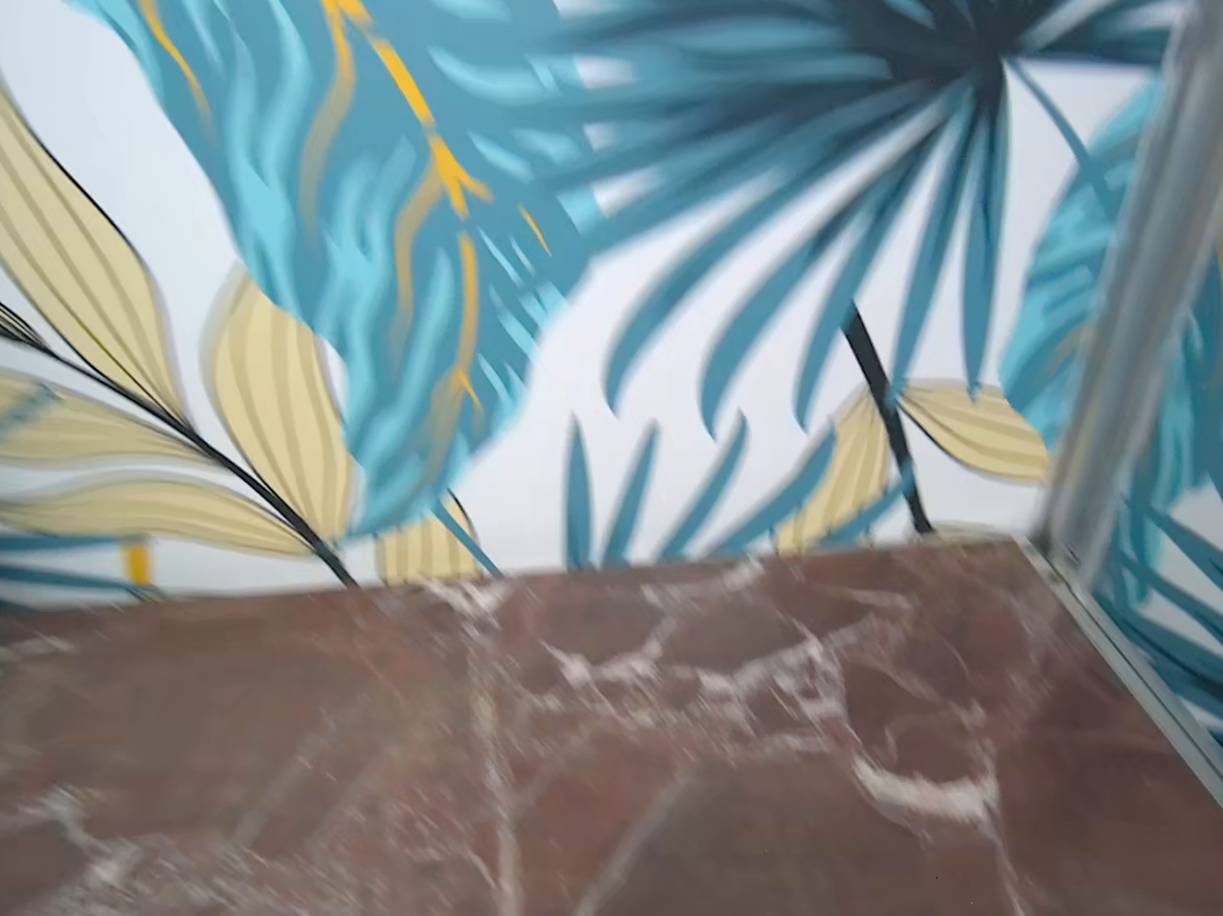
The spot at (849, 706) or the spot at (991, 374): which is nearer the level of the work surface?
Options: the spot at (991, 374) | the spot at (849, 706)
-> the spot at (849, 706)
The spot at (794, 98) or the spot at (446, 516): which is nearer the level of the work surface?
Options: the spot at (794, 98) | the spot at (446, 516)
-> the spot at (446, 516)
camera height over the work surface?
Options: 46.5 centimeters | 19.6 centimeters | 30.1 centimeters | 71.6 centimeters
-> 30.1 centimeters
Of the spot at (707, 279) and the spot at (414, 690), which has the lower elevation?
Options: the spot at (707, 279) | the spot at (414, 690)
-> the spot at (414, 690)
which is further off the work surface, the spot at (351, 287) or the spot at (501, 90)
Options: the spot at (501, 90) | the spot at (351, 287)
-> the spot at (501, 90)
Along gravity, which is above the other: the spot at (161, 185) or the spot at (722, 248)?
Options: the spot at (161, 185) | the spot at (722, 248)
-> the spot at (161, 185)
